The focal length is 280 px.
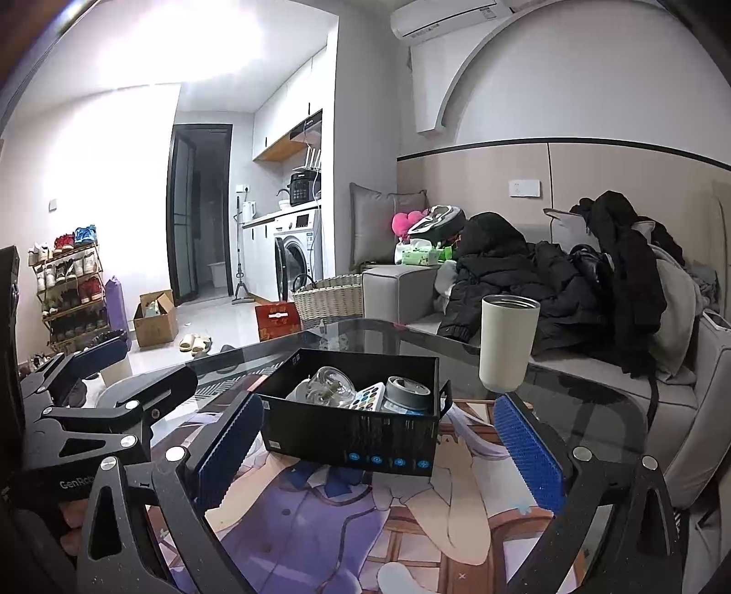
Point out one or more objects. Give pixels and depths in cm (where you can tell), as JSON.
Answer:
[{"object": "colourful paint palette", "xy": [368, 397], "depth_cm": 28.5}, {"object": "cream tumbler", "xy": [507, 343], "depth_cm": 33.5}, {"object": "shoe rack", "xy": [68, 283]}]

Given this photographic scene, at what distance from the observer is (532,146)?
1.067m

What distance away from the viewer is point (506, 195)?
124.6cm

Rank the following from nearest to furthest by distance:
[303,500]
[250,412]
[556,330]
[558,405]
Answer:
[250,412] → [303,500] → [558,405] → [556,330]

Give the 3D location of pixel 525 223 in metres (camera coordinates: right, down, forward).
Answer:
(0.733, -0.465, 1.208)

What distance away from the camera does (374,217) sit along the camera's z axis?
150.1 cm

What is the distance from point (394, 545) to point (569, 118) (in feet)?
5.395

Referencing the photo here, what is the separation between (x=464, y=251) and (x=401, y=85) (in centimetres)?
145.5

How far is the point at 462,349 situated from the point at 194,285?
3.453 metres

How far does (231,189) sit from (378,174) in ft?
6.564

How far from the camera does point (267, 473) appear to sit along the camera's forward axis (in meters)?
0.225

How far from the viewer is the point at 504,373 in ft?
1.151

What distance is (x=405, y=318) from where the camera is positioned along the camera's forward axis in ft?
3.178

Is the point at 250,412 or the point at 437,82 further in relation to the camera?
the point at 437,82

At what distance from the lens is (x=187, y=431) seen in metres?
0.265

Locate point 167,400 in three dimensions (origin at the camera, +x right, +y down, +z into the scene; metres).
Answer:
(-0.102, 0.041, 0.103)

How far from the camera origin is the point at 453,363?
0.476m

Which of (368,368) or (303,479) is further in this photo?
(368,368)
